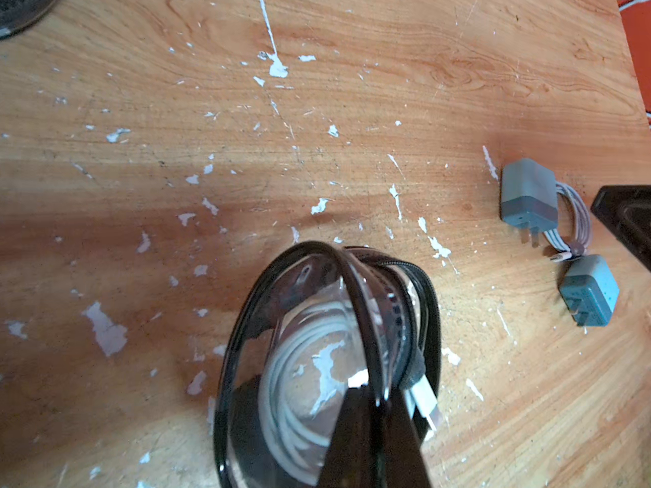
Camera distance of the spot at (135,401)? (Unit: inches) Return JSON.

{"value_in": 5.9}

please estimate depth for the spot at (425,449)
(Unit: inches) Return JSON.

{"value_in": 7.7}

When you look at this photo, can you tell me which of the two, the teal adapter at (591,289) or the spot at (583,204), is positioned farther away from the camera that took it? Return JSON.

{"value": "spot at (583,204)"}

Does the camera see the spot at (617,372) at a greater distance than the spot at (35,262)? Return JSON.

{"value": true}

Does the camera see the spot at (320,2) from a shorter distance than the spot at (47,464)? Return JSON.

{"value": false}

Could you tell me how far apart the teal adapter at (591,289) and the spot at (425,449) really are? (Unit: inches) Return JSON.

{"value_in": 7.1}

